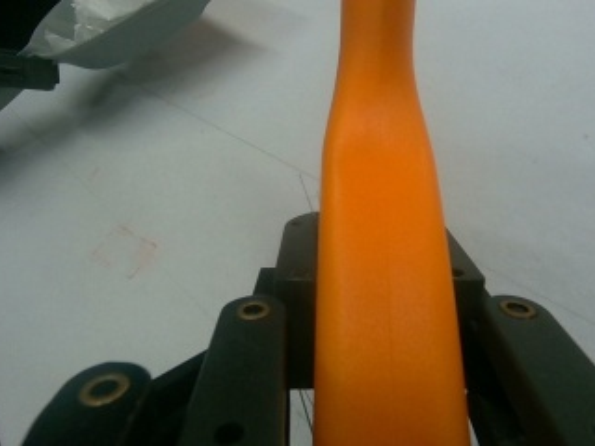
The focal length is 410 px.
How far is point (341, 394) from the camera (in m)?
0.06
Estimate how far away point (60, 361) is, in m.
0.21
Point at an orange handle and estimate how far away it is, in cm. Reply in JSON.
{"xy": [389, 402], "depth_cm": 6.3}
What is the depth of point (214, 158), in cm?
26.6
